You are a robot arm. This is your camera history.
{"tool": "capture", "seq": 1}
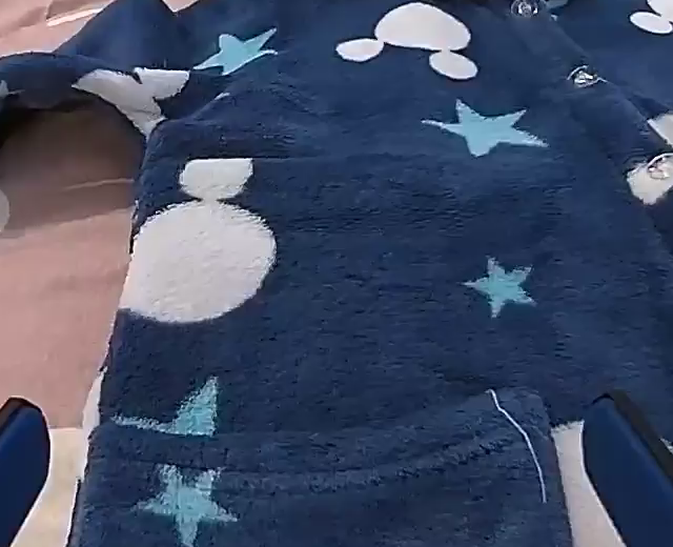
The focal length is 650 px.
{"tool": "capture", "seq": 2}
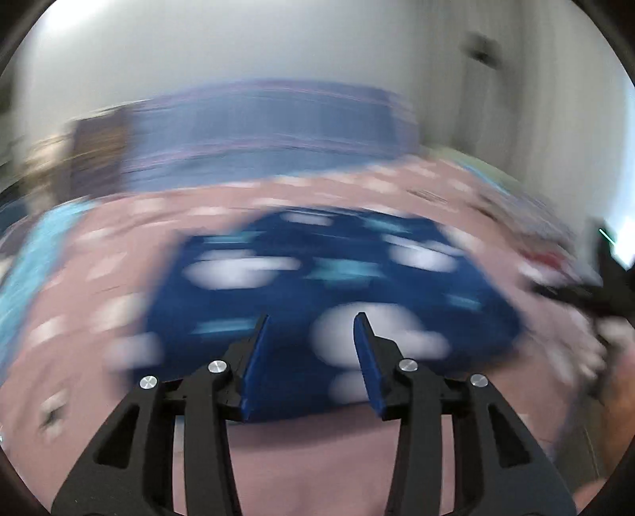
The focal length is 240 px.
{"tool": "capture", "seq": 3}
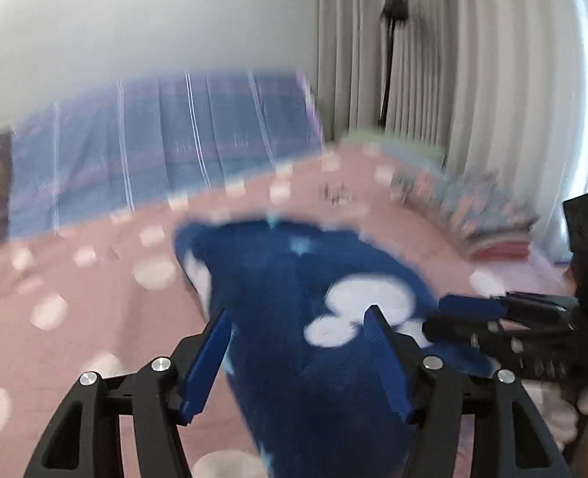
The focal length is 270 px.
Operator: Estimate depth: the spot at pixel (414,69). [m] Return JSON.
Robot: {"answer_m": 0.97}
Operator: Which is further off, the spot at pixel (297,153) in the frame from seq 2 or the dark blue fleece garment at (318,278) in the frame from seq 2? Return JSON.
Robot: {"answer": "spot at pixel (297,153) in the frame from seq 2"}
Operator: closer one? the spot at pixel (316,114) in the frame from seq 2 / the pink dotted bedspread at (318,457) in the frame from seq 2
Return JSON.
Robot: {"answer": "pink dotted bedspread at (318,457) in the frame from seq 2"}
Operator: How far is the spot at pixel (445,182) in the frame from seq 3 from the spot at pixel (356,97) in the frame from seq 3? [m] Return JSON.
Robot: {"answer_m": 1.08}
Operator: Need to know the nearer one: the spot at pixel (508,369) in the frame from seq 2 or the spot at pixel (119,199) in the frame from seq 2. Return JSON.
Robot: {"answer": "spot at pixel (508,369) in the frame from seq 2"}
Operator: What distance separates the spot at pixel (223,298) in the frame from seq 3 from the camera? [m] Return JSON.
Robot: {"answer_m": 0.22}
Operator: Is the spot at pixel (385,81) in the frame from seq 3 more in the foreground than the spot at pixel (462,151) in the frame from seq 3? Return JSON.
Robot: {"answer": false}
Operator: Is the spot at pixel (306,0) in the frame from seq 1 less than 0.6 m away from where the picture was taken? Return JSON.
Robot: {"answer": true}
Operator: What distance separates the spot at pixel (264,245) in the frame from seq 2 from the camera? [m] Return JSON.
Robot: {"answer_m": 0.33}
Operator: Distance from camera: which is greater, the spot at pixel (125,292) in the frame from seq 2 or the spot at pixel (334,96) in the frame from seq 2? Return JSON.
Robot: {"answer": "spot at pixel (334,96) in the frame from seq 2"}
